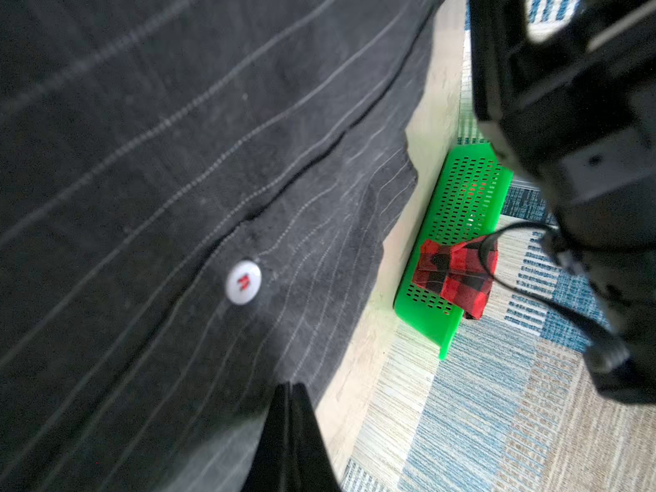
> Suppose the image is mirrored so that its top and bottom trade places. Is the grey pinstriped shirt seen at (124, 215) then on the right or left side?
left
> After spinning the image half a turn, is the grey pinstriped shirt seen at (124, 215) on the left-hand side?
no
